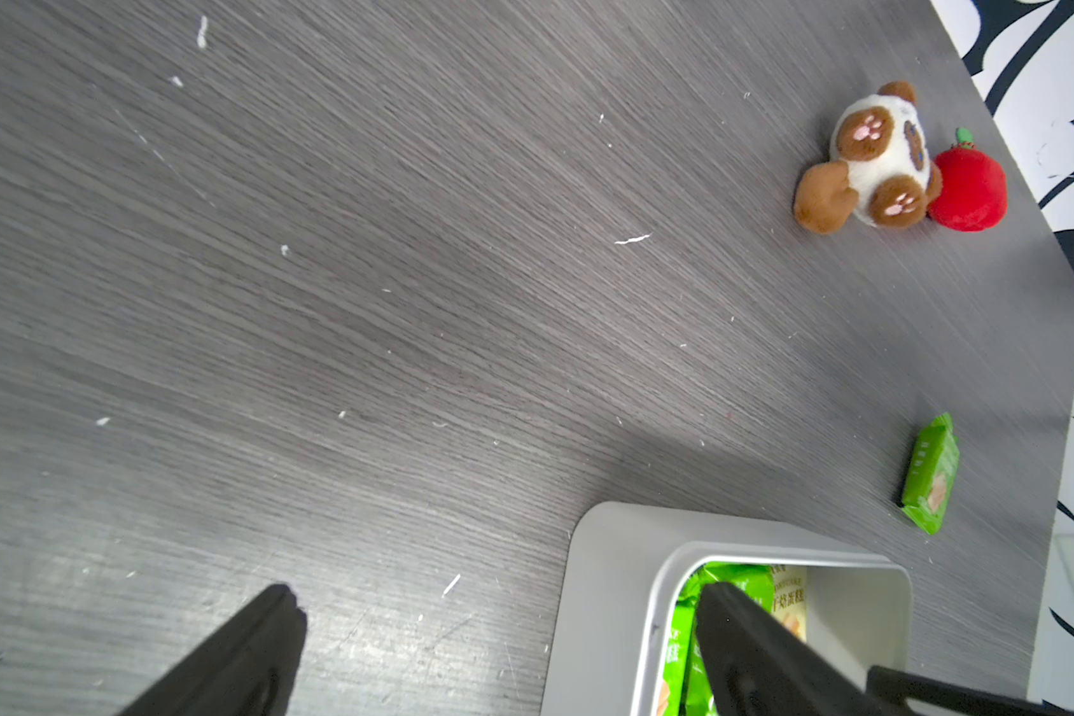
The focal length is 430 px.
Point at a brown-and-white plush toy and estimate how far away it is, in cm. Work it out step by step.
Position in the image: (881, 179)
Endpoints: (798, 186), (924, 146)
Size in the image = sqrt((924 - 798)**2 + (186 - 146)**2) = 132 px
Actual size ~ 8.1 cm
Depth = focal length * actual size / size in the image = 430 * 8.1 / 132 = 26.4 cm
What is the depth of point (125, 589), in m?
0.132
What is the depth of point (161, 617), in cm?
13.6
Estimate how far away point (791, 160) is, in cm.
27.2
